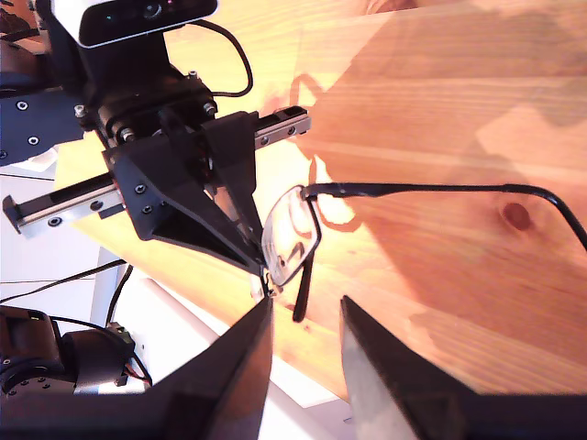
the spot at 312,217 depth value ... 15 cm
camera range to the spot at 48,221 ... 20 cm
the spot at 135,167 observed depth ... 20 cm
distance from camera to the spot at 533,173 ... 23 cm
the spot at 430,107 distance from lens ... 27 cm
